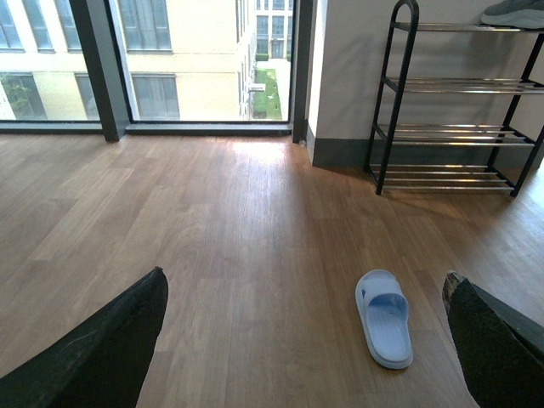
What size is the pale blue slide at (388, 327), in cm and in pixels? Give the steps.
Physical size ≈ 21.7 cm
Edge pixels: (373, 271), (399, 369)
Apparent size = sqrt((399 - 373)^2 + (369 - 271)^2) = 101 px
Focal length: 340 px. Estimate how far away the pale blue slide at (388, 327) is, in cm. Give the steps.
Distance from the camera = focal length * physical size / apparent size = 340 * 21.7 / 101 = 73.0 cm
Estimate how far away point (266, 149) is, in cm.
152.4
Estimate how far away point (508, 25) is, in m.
1.01
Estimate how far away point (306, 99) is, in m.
1.49
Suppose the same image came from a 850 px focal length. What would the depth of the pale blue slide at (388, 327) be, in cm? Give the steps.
Distance from the camera = focal length * physical size / apparent size = 850 * 21.7 / 101 = 182.6 cm
